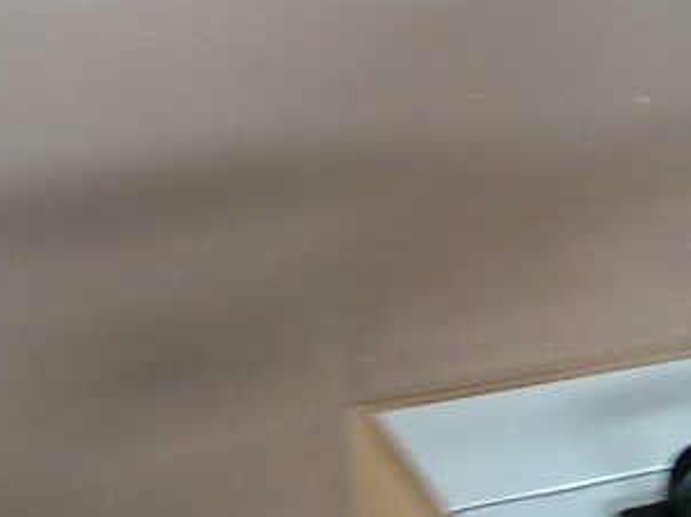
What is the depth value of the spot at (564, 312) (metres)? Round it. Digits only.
0.51
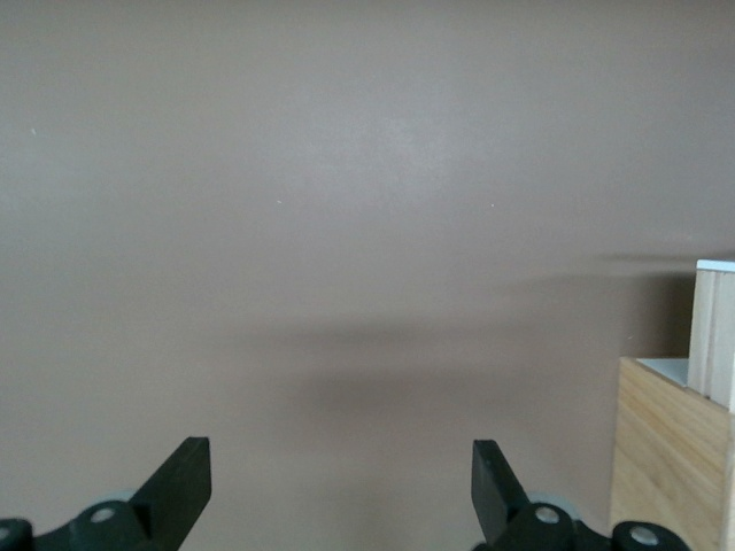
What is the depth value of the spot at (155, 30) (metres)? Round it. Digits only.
0.57
